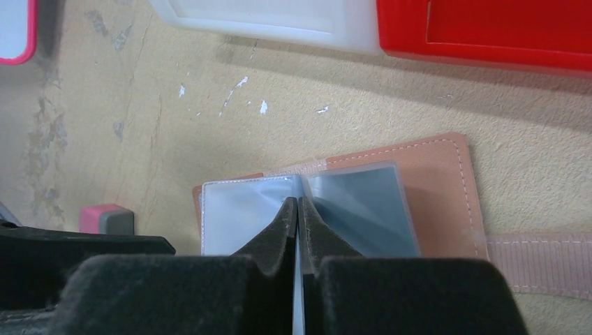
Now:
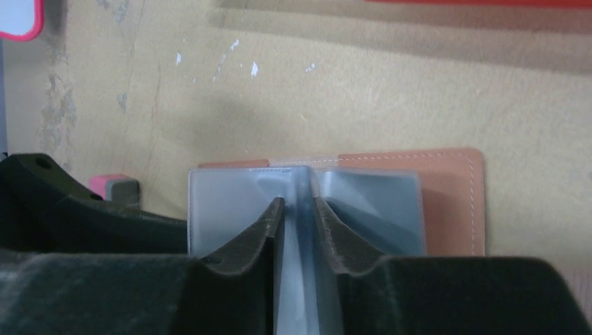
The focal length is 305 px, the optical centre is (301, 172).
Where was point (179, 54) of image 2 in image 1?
[182, 87]
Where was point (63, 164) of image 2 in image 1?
[49, 190]
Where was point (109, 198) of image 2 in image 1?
[103, 232]
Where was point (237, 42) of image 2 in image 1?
[245, 79]
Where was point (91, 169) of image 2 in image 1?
[81, 197]
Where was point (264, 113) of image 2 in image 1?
[274, 152]
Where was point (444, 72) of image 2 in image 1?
[463, 123]
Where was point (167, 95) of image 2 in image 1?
[169, 127]
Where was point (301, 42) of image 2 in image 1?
[313, 84]
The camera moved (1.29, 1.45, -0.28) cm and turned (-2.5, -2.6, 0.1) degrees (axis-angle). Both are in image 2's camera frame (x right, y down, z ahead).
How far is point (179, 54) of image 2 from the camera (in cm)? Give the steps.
In image 1: (182, 87)
Lens distortion: small
With the camera's turn undone = (182, 87) rotated by (2.5, 2.6, -0.1) degrees = (196, 74)
Shift in y = 74 - 54 = 20 px
Pixels from centre = 74 - 172 = -98 px
Depth = (focal length * move down - pixels from centre * move ahead) / shift = (305 * 1.45 - (-98) * (-0.28)) / 20 = (442.25 - 27.44) / 20 = 414.81 / 20 = 20.7 cm
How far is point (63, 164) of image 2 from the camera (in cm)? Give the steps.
In image 1: (49, 190)
Lens distortion: small
With the camera's turn undone = (49, 190) rotated by (2.5, 2.6, -0.1) degrees = (72, 177)
Shift in y = 177 - 164 = 13 px
Pixels from centre = 177 - 172 = 5 px
Depth = (focal length * move down - pixels from centre * move ahead) / shift = (305 * 1.45 - 5 * (-0.28)) / 13 = (442.25 - (-1.4)) / 13 = 443.65 / 13 = 34.1 cm
